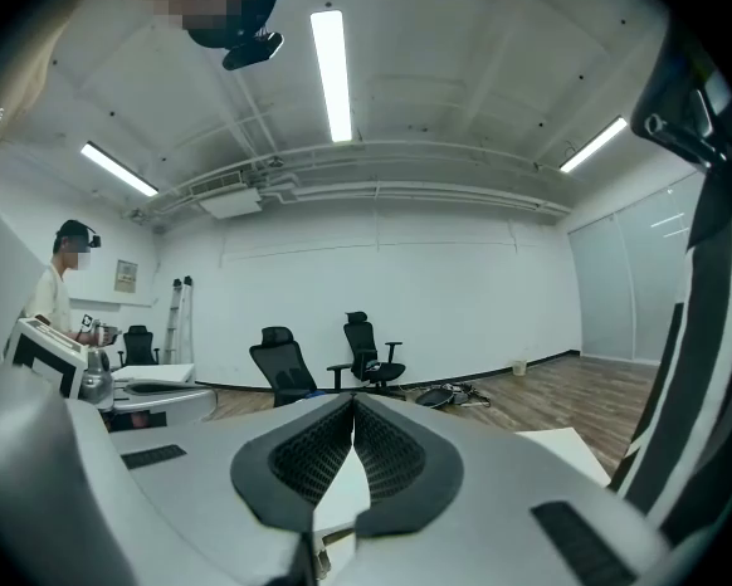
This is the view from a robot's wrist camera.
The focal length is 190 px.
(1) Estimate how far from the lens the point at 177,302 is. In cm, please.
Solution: Around 225.4 cm.
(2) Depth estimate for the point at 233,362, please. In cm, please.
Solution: It's 236.4 cm away.
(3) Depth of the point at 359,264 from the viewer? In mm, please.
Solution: The depth is 2674 mm.
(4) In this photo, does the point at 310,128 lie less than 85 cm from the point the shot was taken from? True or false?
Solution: false
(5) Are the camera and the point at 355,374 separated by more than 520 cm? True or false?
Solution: false
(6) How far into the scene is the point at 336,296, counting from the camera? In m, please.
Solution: Looks like 2.595 m.
